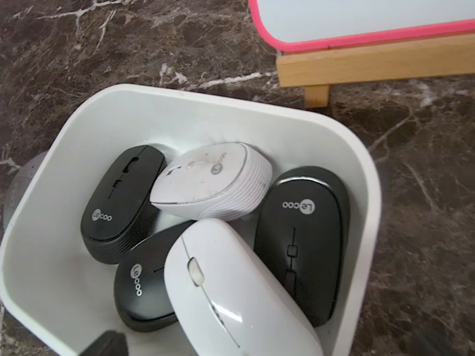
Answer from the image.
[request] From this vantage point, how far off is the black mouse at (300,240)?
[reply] That's 0.186 m.
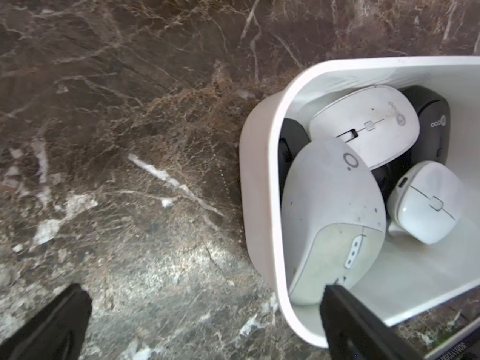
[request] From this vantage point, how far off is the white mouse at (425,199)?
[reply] That's 0.204 m.
